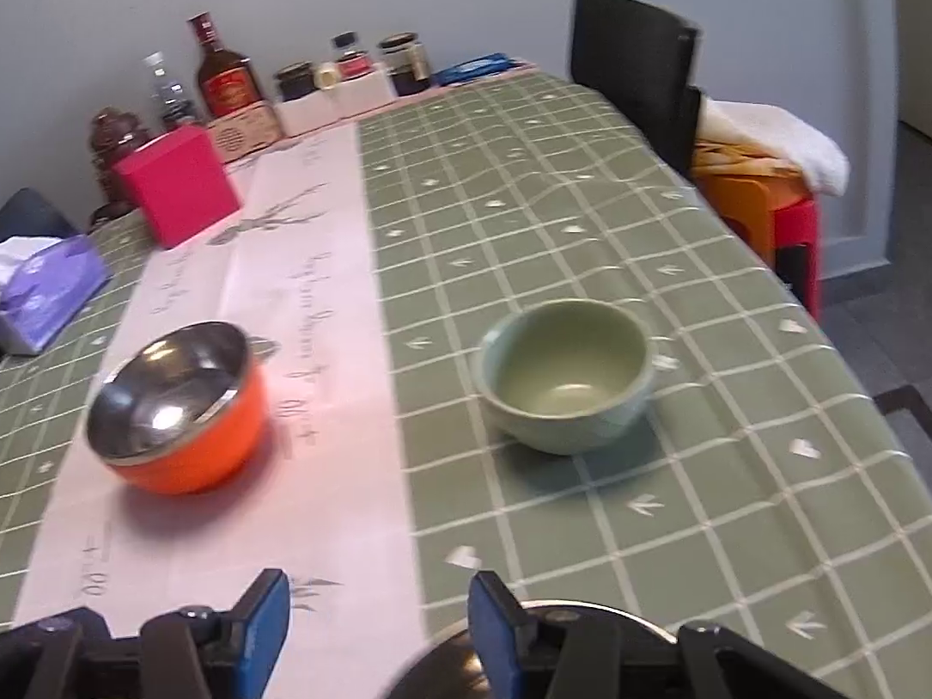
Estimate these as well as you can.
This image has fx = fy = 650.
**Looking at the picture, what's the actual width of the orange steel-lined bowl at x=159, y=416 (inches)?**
approximately 4.4 in

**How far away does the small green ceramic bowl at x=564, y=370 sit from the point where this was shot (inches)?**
approximately 14.9 in

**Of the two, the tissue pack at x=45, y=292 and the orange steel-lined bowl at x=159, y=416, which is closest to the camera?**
the orange steel-lined bowl

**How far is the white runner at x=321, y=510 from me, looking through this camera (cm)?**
approximately 38.6 cm

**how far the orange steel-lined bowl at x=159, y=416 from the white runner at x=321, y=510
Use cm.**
approximately 14.4 cm

